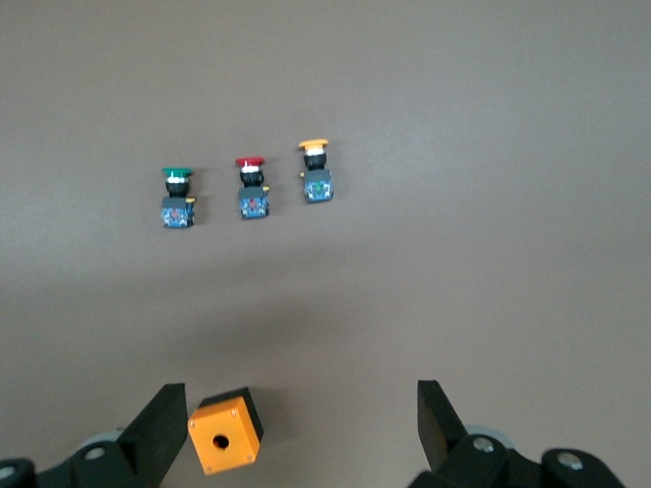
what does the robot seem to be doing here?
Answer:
it looks like it's getting ready to pick up one of the small parts, though it isn't holding anything yet.
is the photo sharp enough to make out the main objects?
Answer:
yes, it's a bit soft but the main objects are easy to make out.
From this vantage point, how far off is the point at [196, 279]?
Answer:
55.5 centimeters.
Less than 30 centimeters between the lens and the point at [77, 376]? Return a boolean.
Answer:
False
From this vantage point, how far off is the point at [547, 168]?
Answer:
52.1 centimeters.
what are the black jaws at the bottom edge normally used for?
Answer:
gripping and picking things up
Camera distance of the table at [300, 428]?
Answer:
57.8 centimeters.
